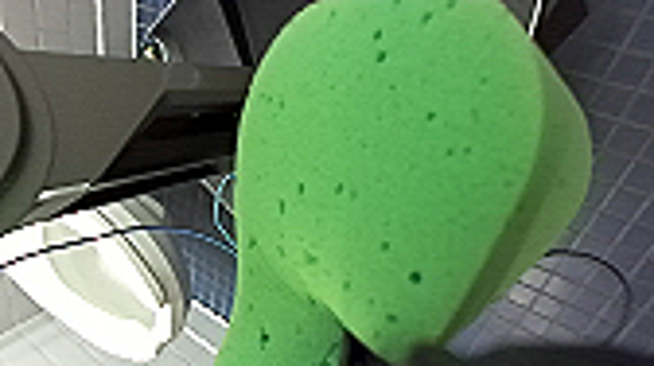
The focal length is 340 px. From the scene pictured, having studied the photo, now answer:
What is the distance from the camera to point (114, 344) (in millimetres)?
842

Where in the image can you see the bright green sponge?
(391, 177)

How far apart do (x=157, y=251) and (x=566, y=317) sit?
0.87m

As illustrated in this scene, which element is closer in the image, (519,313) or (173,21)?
(173,21)

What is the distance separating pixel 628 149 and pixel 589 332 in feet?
1.25

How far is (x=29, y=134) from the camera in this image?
14.8 centimetres

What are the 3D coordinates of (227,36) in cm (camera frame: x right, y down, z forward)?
(-14.7, -24.3, 55.2)

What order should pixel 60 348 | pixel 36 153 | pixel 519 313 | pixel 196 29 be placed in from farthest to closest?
pixel 60 348 → pixel 519 313 → pixel 196 29 → pixel 36 153

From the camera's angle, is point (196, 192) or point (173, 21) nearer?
point (173, 21)

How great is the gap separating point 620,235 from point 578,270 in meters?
0.10

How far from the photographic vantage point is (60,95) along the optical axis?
188mm

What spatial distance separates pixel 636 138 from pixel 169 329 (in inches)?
38.00

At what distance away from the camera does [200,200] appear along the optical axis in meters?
1.10

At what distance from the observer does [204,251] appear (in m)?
1.16

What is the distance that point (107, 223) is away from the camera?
0.66 m

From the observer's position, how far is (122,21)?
1052 millimetres

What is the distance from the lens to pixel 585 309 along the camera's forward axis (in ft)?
2.23

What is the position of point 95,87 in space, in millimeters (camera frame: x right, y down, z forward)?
(-134, -59, 203)
